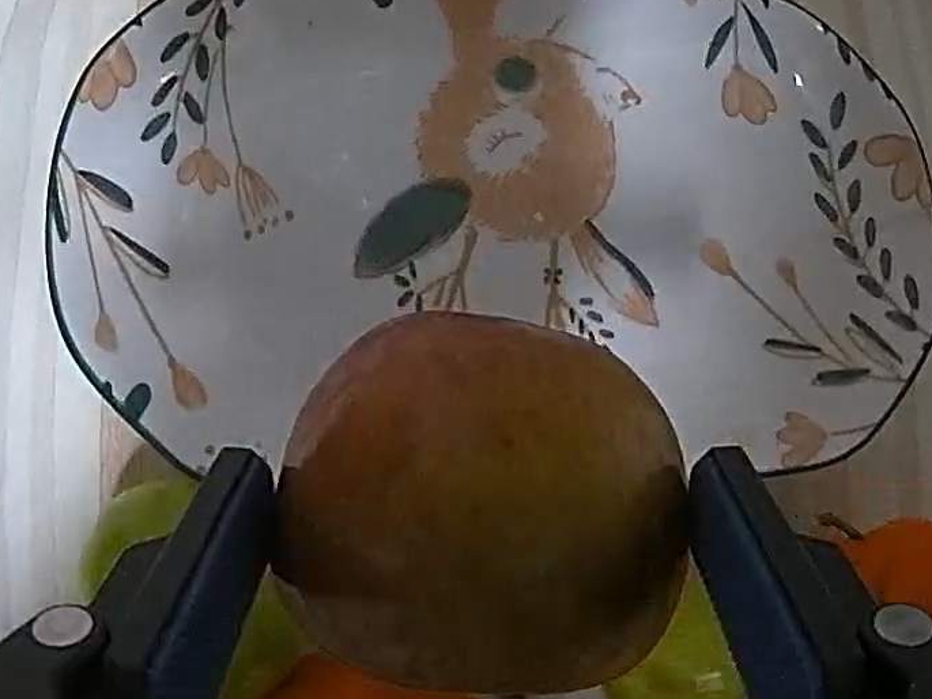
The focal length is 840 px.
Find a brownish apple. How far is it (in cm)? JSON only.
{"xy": [482, 524], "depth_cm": 9.7}
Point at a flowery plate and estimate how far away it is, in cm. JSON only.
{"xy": [316, 144], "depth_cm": 24.0}
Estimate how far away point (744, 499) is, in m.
0.093
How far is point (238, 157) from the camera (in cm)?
23.4
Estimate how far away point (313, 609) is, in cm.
10.6
